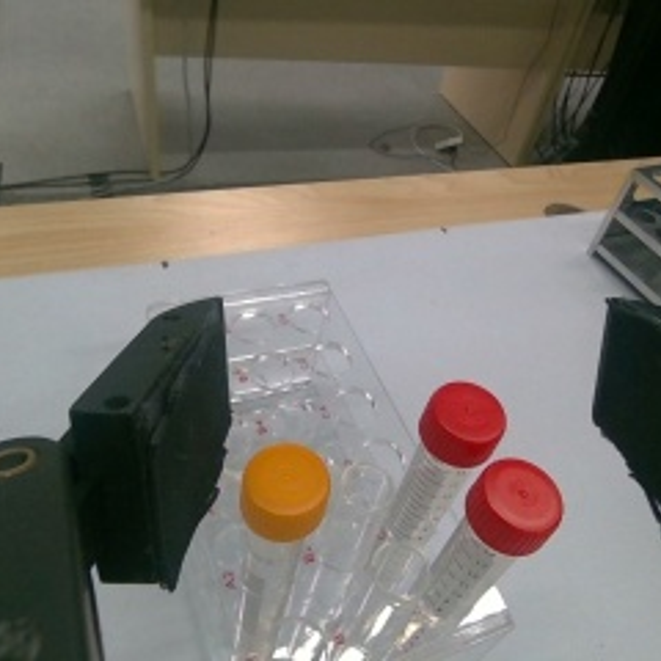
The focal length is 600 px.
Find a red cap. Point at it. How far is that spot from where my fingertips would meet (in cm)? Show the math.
Where the fingertips would meet: pixel (405, 341), depth ≈ 11.2 cm
Red cap: pixel (513, 497), depth ≈ 14.0 cm
Forward = object depth - fingertip depth = 14.0 - 11.2 = 2.8 cm
Right of the fingertips ≈ 2.8 cm
Down from the fingertips ≈ 3.7 cm
Total distance = √(forward² + right² + down²) = √(2.8² + 2.8² + 3.7²) = 5.4 cm
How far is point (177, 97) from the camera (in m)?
1.919
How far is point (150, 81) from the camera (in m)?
1.455
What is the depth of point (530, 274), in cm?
42.0
